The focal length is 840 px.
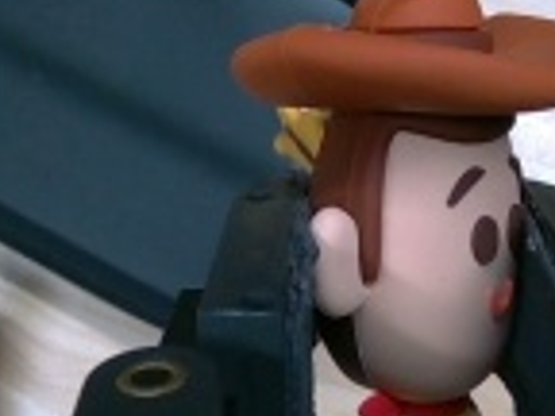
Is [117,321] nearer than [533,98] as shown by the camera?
No

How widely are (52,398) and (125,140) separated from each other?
0.099 meters

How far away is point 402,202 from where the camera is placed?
0.292 feet

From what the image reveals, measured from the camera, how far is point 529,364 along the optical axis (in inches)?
3.51

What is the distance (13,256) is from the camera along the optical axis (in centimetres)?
32.0

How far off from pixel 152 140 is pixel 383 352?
0.240 metres

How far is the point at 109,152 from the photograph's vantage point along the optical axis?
0.321m

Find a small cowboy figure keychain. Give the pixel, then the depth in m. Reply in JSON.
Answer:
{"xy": [418, 279], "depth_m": 0.090}

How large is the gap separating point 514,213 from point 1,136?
0.267 metres

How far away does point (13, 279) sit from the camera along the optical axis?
0.319 m

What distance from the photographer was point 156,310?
308 millimetres

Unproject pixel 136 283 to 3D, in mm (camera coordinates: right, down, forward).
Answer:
(-51, 28, 314)

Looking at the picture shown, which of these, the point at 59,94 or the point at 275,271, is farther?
the point at 59,94

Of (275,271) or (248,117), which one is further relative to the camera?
(248,117)

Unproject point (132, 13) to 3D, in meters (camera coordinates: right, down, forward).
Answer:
(-0.055, -0.075, 0.329)

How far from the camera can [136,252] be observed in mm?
316

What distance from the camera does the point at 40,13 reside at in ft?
1.083

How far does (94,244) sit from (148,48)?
0.255 ft
